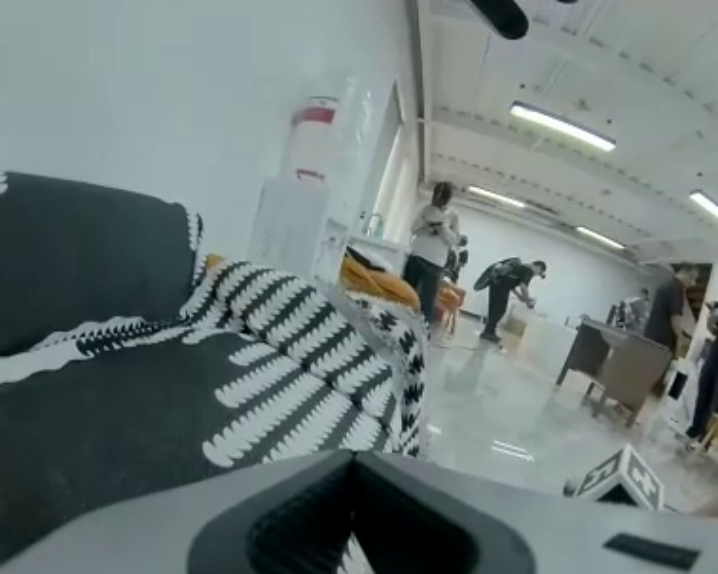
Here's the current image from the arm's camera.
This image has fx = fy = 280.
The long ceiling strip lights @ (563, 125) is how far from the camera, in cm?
248.6 centimetres

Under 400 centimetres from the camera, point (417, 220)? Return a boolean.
true

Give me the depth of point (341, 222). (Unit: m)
1.139 metres

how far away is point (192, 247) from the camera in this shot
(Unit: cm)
66.3 centimetres

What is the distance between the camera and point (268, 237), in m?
1.035 metres

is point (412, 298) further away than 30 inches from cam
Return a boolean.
true

